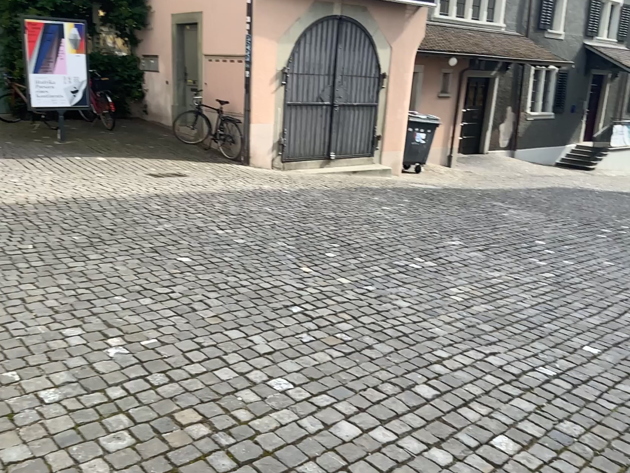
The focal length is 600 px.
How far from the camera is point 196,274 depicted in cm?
425

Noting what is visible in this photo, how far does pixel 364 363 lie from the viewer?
3.13m

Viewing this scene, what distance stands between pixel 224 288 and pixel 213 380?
1.31 m

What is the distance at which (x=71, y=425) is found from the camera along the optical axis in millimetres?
2288

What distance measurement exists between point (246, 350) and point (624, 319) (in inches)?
116

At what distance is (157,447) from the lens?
7.28 feet

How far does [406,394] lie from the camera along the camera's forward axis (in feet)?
9.34

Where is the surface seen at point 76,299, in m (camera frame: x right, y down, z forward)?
(-1.44, 0.38, 3.54)

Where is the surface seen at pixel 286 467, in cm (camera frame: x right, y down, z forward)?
(-11, 86, 221)

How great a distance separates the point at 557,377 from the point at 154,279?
2.57 m

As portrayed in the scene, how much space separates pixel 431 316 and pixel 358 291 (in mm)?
586

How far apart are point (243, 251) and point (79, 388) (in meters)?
2.51

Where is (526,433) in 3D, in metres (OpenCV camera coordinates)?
(0.93, 0.86, 2.63)

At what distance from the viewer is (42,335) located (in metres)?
3.02

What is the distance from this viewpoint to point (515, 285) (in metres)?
4.97

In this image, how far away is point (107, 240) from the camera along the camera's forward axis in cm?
486

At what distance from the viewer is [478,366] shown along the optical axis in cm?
325
